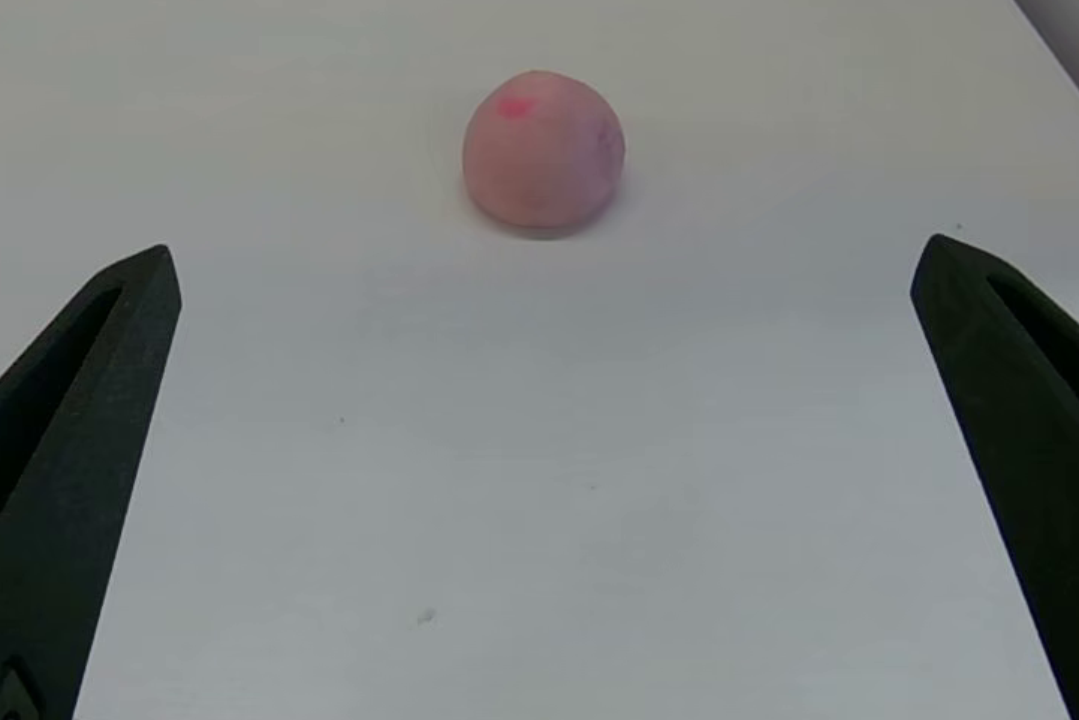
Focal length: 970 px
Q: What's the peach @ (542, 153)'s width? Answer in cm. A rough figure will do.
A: 6 cm
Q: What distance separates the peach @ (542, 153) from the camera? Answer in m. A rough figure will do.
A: 0.35 m
